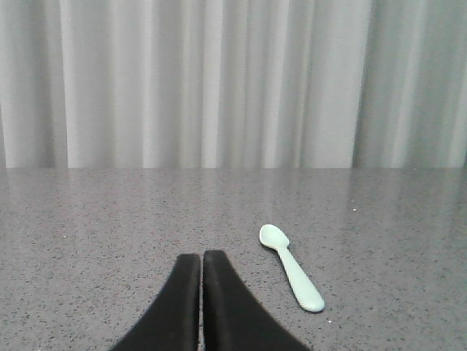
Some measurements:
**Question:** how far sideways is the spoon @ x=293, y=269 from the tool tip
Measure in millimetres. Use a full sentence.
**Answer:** The left/right gap between the gripper fingers and the spoon @ x=293, y=269 measures 96 millimetres to the right.

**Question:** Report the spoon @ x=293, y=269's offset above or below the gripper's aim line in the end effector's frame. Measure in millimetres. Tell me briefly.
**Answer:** The gripper should go 158 millimetres down.

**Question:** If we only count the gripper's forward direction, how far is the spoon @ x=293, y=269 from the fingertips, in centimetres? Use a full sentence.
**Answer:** Only counting the approach direction, the spoon @ x=293, y=269 is forward of the fingertip plane by 23.3 centimetres.

